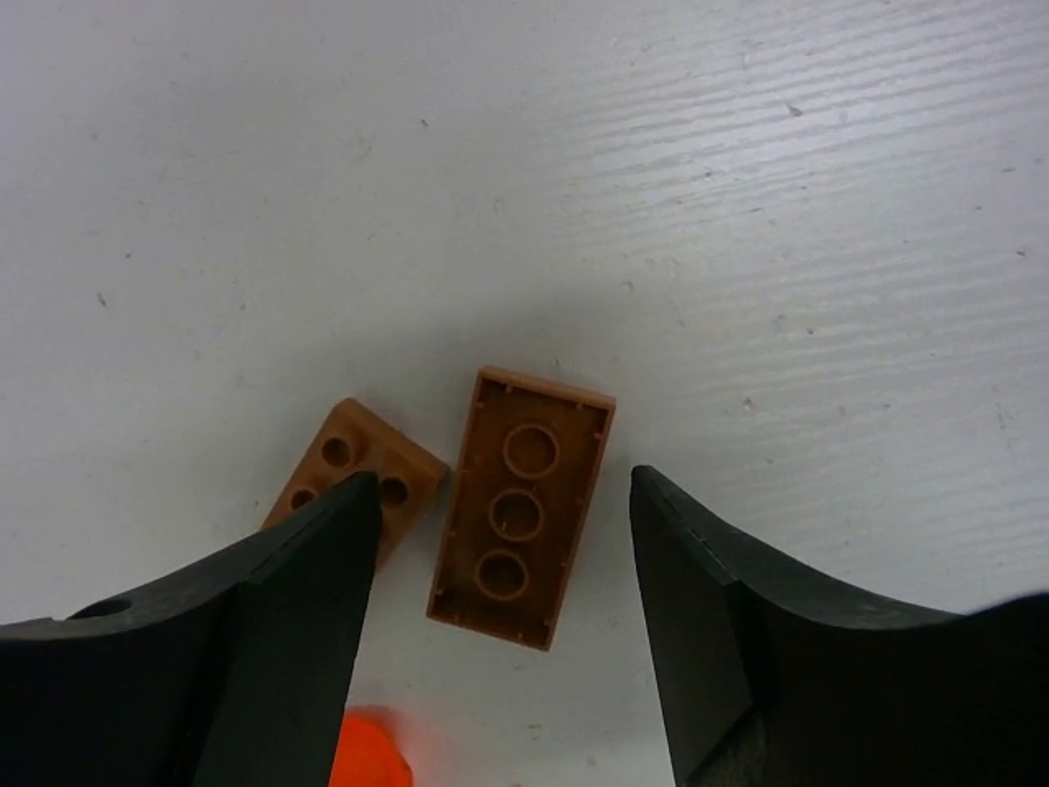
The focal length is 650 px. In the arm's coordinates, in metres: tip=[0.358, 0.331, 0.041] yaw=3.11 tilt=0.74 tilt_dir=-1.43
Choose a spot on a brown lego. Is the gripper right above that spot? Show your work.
Brown lego: at (536, 433)
Spot straight below the gripper: (506, 479)
Error right in the picture ≈ 0.007 m
Error up in the picture ≈ 0.011 m
Picture right, in the arm's axes = (cos(yaw), sin(yaw)) = (cos(3.11), sin(3.11)) = (-1.000, 0.032)
Picture up, in the arm's axes = (-sin(yaw), cos(yaw)) = (-0.032, -1.000)
Move = error right · picture right + error up · picture up = 0.007 · (-1.000, 0.032) + 0.011 · (-0.032, -1.000) = (-0.007, -0.011) m
Target = tip + move = (0.358, 0.331) + (-0.007, -0.011) = (0.351, 0.320) m
Length of the move = √((-0.007)² + (-0.011)²) = 0.013 m
Lined up (within 0.02 m)? 0.013 < 0.02, so yes
